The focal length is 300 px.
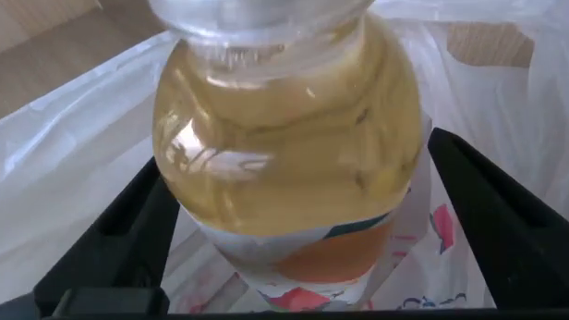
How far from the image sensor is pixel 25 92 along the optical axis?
1.005 feet

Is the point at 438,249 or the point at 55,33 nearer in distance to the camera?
the point at 438,249

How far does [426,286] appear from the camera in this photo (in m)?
0.156

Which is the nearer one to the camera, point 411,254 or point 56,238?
point 411,254

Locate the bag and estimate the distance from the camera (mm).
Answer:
(73,149), 252 mm

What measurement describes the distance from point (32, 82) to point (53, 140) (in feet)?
0.343

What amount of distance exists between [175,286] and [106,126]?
0.169m

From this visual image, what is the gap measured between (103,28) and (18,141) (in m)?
0.181

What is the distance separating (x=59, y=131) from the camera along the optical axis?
267 millimetres

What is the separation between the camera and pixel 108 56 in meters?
0.329

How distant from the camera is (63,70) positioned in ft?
1.056

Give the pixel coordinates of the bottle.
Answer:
(285, 176)

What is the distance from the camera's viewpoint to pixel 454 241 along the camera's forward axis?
0.158 metres

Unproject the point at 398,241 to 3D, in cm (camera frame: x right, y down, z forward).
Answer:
(6.5, 4.6, 17.2)

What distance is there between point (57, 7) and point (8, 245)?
0.333m

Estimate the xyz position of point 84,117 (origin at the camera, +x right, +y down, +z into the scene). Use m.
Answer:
(-0.183, -0.039, 0.275)

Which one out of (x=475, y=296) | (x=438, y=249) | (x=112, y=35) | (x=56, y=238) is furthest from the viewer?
(x=112, y=35)

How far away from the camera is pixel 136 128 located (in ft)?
0.853

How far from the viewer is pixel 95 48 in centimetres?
34.2
